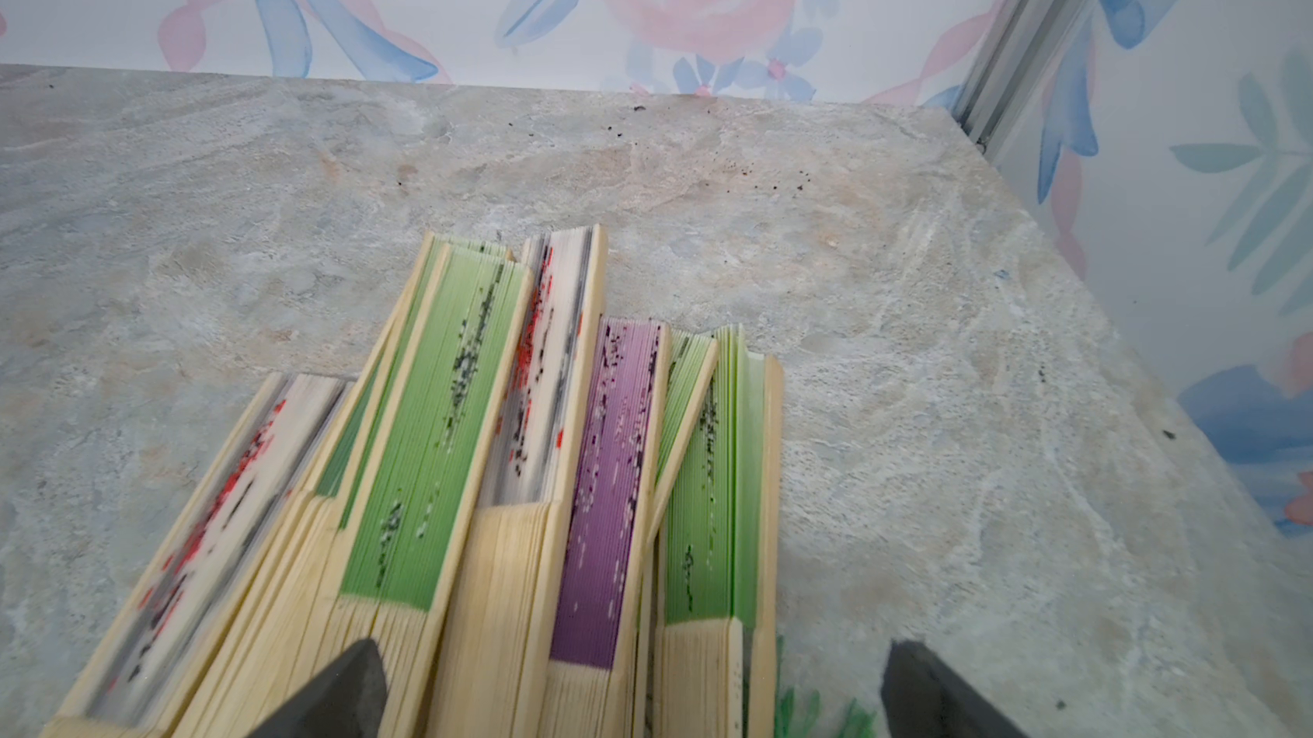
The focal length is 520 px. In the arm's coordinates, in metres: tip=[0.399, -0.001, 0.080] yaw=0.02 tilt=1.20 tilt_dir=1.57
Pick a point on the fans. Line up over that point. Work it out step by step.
Fans: pixel (432, 455)
Spot straight below the gripper: (642, 730)
Error right in the image ≈ -0.063 m
Error up in the image ≈ 0.057 m
Image right, in the arm's axes = (cos(yaw), sin(yaw)) = (cos(0.02), sin(0.02)) = (1.000, 0.020)
Image up, in the arm's axes = (-sin(yaw), cos(yaw)) = (-0.020, 1.000)
Move = error right × image right + error up × image up = -0.063 × (1.000, 0.020) + 0.057 × (-0.020, 1.000) = (-0.064, 0.056) m
Target = tip + move = (0.399, -0.001) + (-0.064, 0.056) = (0.335, 0.055) m
Length of the move = √((-0.064)² + 0.056²) = 0.085 m
Lined up before moving (within 0.02 m)? 0.085 ≥ 0.02, so no
